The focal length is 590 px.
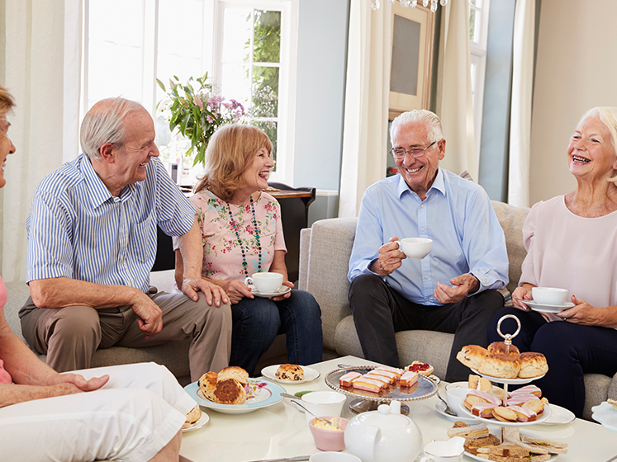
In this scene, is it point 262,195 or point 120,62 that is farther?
point 120,62

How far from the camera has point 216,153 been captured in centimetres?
218

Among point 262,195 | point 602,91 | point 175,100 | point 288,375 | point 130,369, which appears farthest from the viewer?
point 602,91

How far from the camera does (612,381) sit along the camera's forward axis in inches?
68.8

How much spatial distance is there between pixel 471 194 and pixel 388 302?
55 cm

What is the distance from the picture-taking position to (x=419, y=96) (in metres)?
4.76

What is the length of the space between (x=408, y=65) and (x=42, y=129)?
303 cm

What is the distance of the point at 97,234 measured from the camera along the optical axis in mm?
1775

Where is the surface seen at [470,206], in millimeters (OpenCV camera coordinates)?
(639, -96, 2318)

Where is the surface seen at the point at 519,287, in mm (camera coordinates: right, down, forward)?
(725, 194, 2015)

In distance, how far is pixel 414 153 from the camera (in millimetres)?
2314

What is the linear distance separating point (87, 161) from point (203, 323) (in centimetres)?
62

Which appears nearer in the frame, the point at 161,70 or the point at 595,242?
the point at 595,242

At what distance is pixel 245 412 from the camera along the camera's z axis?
1.35 meters

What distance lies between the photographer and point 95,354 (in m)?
1.79

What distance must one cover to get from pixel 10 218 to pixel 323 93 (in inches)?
93.4

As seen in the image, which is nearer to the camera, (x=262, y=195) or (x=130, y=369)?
(x=130, y=369)

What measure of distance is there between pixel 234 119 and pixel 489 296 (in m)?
1.85

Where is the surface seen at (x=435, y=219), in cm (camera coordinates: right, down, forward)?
(51, -4, 235)

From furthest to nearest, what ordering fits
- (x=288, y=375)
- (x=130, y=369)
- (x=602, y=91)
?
(x=602, y=91)
(x=288, y=375)
(x=130, y=369)

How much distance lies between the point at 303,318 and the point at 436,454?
1019 millimetres

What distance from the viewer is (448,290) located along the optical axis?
2.12m

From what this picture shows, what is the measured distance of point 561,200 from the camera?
2.07m
